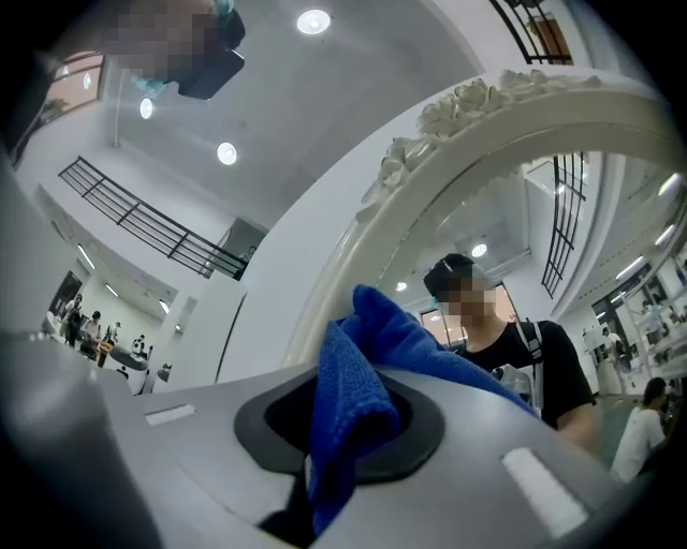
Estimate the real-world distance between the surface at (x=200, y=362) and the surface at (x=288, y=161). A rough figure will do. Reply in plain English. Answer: The Euclidean distance from the surface at (x=200, y=362) to the surface at (x=288, y=161) measures 391 cm.
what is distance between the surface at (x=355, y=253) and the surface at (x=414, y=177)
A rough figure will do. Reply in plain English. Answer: From the surface at (x=355, y=253) to the surface at (x=414, y=177) it is 9 cm.
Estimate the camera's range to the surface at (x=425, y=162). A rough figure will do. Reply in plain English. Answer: Looking through the camera, the surface at (x=425, y=162) is about 12 cm away.
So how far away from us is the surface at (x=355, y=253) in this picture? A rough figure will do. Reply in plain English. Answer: From where the picture was taken, the surface at (x=355, y=253) is about 13 cm away.
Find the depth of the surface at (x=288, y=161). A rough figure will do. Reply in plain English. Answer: The surface at (x=288, y=161) has a depth from the camera of 305 cm.
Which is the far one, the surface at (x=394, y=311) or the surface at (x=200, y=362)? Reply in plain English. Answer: Depth comparison of the surface at (x=394, y=311) and the surface at (x=200, y=362): the farther is the surface at (x=200, y=362).
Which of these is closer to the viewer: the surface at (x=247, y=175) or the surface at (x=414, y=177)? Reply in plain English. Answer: The surface at (x=247, y=175) and the surface at (x=414, y=177) differ in depth, and the closer of them is the surface at (x=414, y=177).
